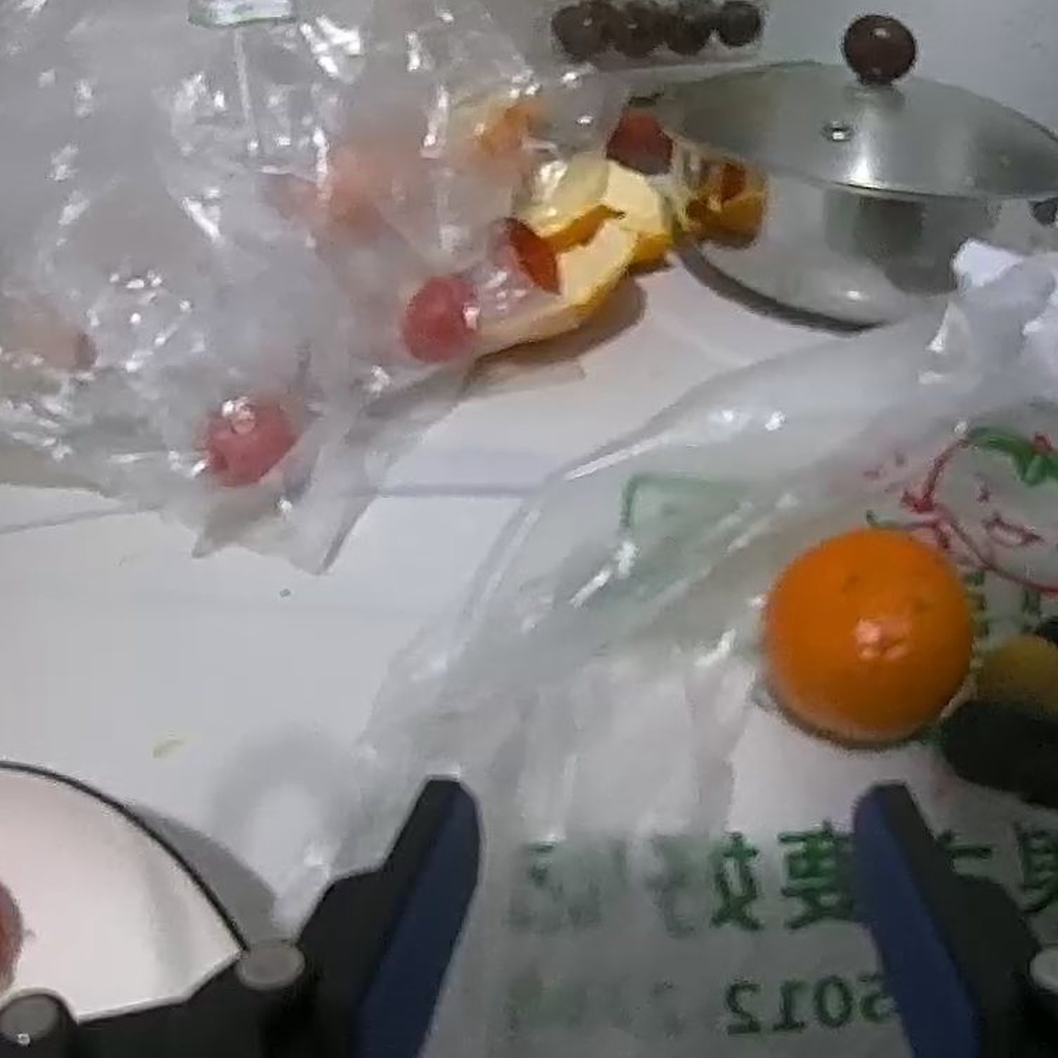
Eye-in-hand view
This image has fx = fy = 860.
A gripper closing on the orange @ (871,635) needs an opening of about 4.3 cm.
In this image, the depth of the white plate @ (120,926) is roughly 13.2 cm.
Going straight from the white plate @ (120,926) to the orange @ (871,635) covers 15.7 cm.
